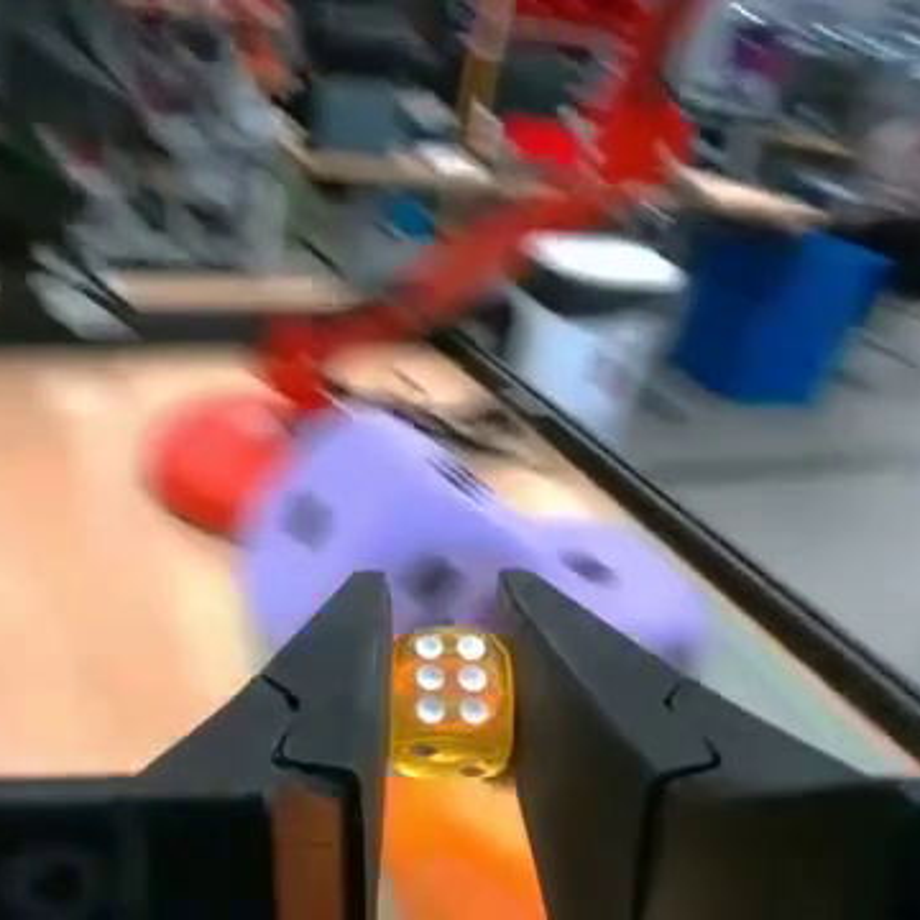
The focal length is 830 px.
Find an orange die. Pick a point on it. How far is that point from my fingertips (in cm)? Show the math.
Where the fingertips would meet: at (436, 606), depth ≈ 10.9 cm
Orange die: at (448, 704), depth ≈ 9.1 cm
Ahead = object depth - fingertip depth = 9.1 - 10.9 = -1.8 cm
Right of the fingertips ≈ 0.0 cm
Down from the fingertips ≈ 0.8 cm
Straight-line distance = sqrt(ahead^2 + right^2 + down^2) = sqrt((-1.8)^2 + 0.0^2 + 0.8^2) = 2.0 cm
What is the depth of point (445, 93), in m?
2.529
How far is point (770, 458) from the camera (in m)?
2.531
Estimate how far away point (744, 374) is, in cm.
286.0
